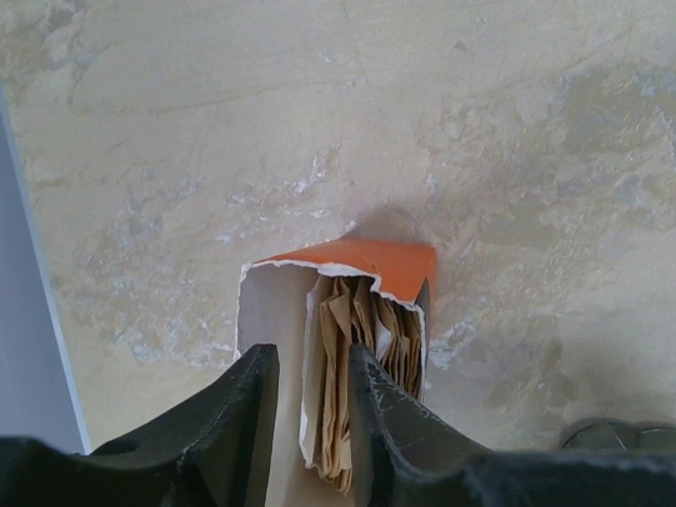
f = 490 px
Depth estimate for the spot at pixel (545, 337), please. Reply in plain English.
Its depth is about 25.5 centimeters.
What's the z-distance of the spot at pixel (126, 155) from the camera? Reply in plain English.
Depth: 29.8 centimeters.
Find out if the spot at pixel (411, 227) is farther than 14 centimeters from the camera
yes
